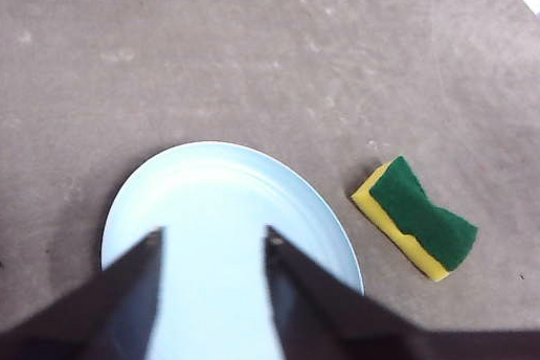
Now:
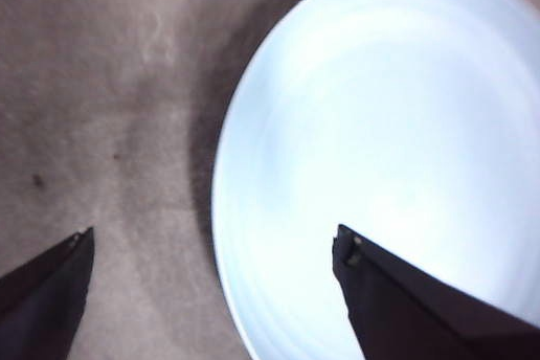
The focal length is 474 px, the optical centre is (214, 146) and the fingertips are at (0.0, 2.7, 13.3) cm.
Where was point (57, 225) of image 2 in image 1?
[11, 288]
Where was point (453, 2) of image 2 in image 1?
[241, 162]
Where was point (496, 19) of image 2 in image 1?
[269, 170]
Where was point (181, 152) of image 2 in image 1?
[87, 247]
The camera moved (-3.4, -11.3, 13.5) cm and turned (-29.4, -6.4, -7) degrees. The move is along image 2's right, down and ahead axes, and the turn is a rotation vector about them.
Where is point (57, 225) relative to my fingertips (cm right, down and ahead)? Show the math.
In image 1: (11, 288)
Lens distortion: small
Corrected for the turn = (11, 288) rotated by (29.4, 6.4, 7) degrees = (73, 17)
Disparity in y = 17 − 225 = -208 px
Pixels from centre = 17 − 146 = -129 px
Depth = (focal length × move down − pixels from centre × move ahead) / disparity = (474 × (-11.3) − (-129) × 13.5) / (-208) = (-5356.2 − (-1741.5)) / (-208) = -3614.7 / (-208) = 17.4 cm
Right of the camera = (x − centre x) × depth / focal length = (57 − 214) × 17.4 / 474 = -5.8 cm
Down from the camera = (y − centre y) × depth / focal length = (225 − 146) × 17.4 / 474 = 2.9 cm
Offset = (right, down, depth) − fingertips = (-5.8, 2.9, 17.4) − (0.0, 2.7, 13.3) = (-5.8, 0.2, 4.1) cm
Is that point where the fingertips would close? no
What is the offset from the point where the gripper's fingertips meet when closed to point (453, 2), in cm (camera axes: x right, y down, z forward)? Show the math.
In image 1: (241, 162)
Lens distortion: small
Corrected for the turn = (241, 162) rotated by (29.4, 6.4, 7) degrees = (317, -94)
Disparity in x = 317 − 453 = -136 px
Pixels from centre = 317 − 214 = 103 px
Depth = (focal length × move right − pixels from centre × move ahead) / disparity = (474 × (-3.4) − 103 × 13.5) / (-136) = (-1611.6 − 1390.5) / (-136) = -3002.1 / (-136) = 22.1 cm
Right of the camera = (x − centre x) × depth / focal length = (453 − 214) × 22.1 / 474 = 11.1 cm
Down from the camera = (y − centre y) × depth / focal length = (2 − 146) × 22.1 / 474 = -6.7 cm
Offset = (right, down, depth) − fingertips = (11.1, -6.7, 22.1) − (0.0, 2.7, 13.3) = (11.1, -9.4, 8.8) cm
Is that point where the fingertips would close? no
